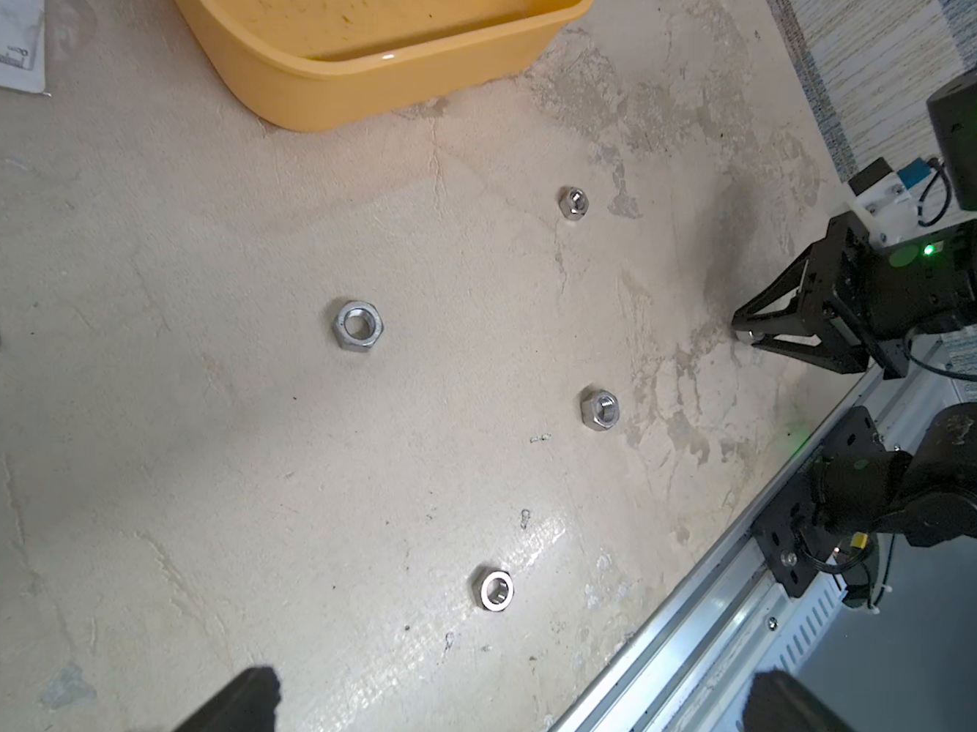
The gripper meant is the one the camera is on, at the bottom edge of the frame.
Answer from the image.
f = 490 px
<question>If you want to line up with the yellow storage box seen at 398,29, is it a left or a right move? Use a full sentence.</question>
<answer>In this image, the yellow storage box sits on the gripper's left.</answer>
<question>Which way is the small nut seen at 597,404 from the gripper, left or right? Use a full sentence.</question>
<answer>Measured against the claw, the small nut seen at 597,404 lies right.</answer>
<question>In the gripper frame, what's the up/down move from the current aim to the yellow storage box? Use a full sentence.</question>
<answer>Measured in the wrist cam image, the yellow storage box's vertical distance from the end effector's aim line is 149 millimetres up.</answer>
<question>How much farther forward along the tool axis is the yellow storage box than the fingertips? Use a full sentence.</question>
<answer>The forward distance from the fingertips along the gripper's axis to the yellow storage box is 307 millimetres.</answer>
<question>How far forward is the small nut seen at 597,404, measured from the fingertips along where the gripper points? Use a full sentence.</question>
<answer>The along-axis distance from the fingertips to the small nut seen at 597,404 works out to 246 millimetres.</answer>
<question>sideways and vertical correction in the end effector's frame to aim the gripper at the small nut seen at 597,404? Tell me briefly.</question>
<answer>Shift 53 millimetres right and 60 millimetres down.</answer>
